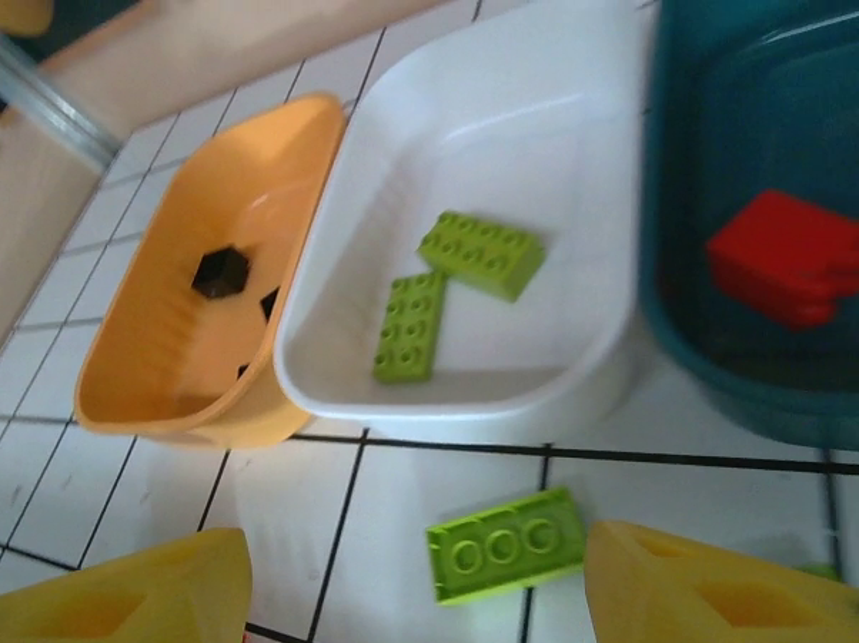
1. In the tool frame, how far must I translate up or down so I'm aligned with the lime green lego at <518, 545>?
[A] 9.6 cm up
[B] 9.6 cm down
[B]
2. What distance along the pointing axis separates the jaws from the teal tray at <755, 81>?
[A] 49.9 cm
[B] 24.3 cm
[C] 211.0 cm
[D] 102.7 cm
[B]
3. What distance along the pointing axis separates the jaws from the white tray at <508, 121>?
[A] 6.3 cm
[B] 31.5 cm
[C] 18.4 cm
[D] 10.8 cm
[B]
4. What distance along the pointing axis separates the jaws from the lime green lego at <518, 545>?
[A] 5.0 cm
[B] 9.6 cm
[B]
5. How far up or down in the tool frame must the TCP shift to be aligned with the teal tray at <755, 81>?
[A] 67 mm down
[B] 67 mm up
[B]
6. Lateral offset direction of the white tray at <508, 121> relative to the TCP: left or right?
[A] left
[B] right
[B]
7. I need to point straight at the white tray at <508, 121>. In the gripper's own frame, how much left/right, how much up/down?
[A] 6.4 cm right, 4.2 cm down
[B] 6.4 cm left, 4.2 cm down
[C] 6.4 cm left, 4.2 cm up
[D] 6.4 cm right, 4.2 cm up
[D]
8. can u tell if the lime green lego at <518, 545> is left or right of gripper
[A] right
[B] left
[A]
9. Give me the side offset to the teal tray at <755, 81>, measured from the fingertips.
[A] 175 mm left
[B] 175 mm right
[B]
